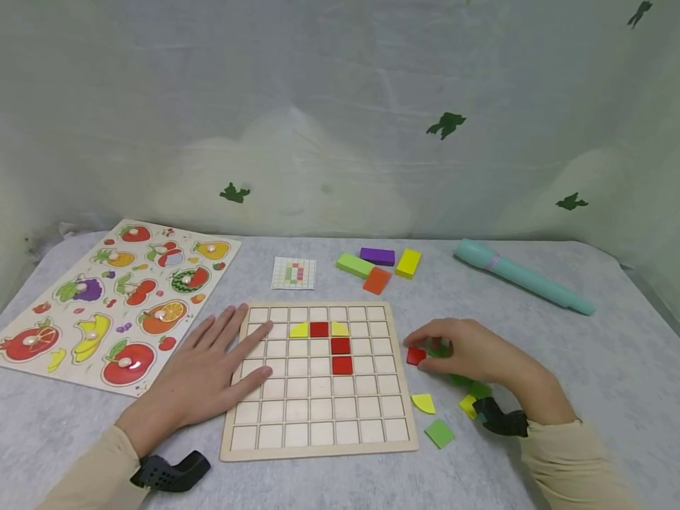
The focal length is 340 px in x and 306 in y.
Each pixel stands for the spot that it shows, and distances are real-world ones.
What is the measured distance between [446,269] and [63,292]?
60.2 centimetres

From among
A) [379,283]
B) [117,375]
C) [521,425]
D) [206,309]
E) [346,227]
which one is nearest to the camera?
[521,425]

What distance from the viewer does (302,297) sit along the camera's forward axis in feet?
1.741

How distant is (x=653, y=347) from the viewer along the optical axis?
512mm

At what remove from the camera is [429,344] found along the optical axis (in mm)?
470

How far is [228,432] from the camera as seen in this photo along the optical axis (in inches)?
15.17

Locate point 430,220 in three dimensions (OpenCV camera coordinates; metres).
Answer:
(0.171, -0.073, 0.638)

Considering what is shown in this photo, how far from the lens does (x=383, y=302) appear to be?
0.535 meters

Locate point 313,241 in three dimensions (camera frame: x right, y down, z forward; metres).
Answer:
(-0.048, -0.028, 0.617)

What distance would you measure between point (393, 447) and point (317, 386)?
11.5 cm

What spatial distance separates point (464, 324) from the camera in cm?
42.7

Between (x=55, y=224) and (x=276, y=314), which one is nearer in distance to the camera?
(x=276, y=314)

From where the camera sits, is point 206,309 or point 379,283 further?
point 379,283

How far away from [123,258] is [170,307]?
14.1cm

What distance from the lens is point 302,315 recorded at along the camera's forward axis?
1.651ft

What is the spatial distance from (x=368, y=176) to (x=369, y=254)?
0.148 m

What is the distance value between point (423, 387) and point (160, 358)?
34.1 centimetres

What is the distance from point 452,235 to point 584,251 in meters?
0.261

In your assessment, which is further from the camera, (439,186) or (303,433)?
(439,186)

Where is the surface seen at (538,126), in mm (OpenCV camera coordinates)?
(292, -210, 497)

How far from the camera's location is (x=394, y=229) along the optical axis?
2.152 ft

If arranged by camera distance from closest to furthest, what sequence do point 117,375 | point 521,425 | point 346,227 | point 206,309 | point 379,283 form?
point 521,425 → point 117,375 → point 206,309 → point 379,283 → point 346,227

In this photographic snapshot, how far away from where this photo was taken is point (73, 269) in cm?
52.8
